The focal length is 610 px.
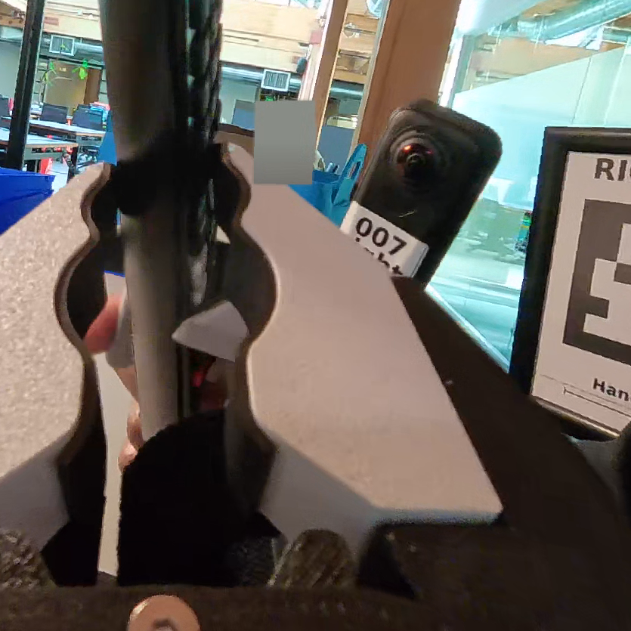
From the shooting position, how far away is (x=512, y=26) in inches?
201.01

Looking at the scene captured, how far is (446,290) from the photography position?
515.6 cm

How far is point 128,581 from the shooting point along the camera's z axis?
14.2cm

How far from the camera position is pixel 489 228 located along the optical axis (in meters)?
4.915

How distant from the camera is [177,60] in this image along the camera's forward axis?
0.334ft

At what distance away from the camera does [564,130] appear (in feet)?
2.239

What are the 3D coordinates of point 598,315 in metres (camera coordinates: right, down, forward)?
(0.262, -0.011, 0.693)

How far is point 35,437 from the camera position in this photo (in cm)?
6.8

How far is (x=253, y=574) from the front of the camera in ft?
0.443

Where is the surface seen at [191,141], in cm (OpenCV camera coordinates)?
(-2.5, -3.5, 11.6)

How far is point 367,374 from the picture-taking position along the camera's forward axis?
8.4 centimetres
